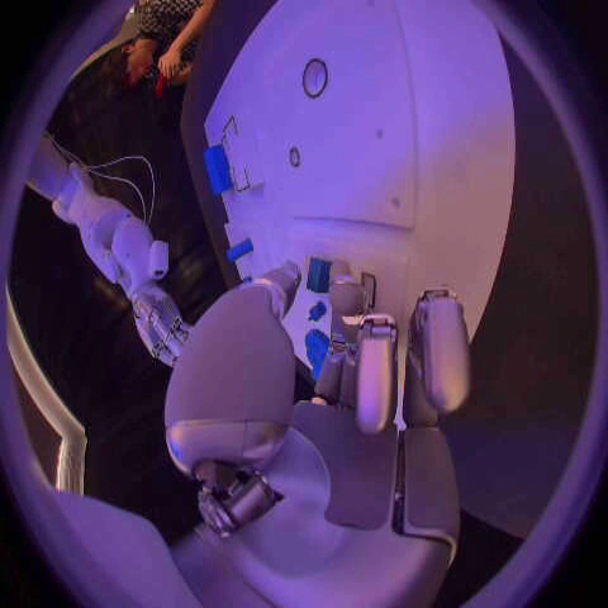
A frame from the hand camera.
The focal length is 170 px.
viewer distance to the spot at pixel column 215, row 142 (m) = 0.221
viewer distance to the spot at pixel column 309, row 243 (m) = 0.155
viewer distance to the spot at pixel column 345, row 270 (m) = 0.128
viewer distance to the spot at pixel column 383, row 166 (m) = 0.077
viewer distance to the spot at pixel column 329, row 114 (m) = 0.082
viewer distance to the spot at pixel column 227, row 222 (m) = 0.302
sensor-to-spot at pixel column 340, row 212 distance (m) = 0.111
